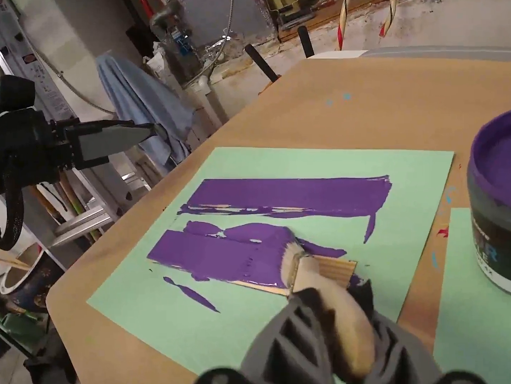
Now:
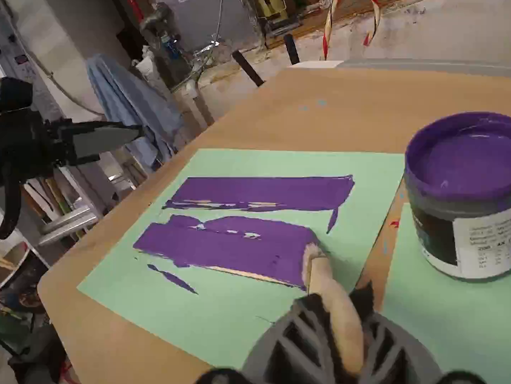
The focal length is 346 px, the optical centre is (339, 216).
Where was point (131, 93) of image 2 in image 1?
[142, 90]
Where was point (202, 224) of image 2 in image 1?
[222, 231]
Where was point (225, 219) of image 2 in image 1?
[247, 226]
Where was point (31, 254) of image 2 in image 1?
[45, 255]
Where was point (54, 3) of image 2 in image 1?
[61, 1]
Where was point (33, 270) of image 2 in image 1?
[48, 270]
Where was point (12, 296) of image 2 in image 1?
[27, 297]
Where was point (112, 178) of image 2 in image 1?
[125, 177]
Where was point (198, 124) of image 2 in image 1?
[212, 121]
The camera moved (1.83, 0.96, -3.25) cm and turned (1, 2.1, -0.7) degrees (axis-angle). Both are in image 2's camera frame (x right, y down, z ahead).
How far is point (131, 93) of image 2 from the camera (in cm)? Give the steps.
In image 1: (142, 90)
Lens distortion: too large to triangulate
Depth ≈ 103.1 cm
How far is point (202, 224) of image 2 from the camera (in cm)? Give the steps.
In image 1: (222, 231)
Lens distortion: small
Without the rotation = (222, 231) rotated by (-1, -2.1, 0.7) degrees = (207, 236)
Parallax in y = 236 − 224 = 12 px
Pixels from centre = 236 − 216 = 20 px
Depth = (focal length × move down − pixels from centre × move ahead) / parallax = (346 × 0.96 − 20 × (-3.25)) / 12 = (332.16 − (-65)) / 12 = 397.16 / 12 = 33.1 cm
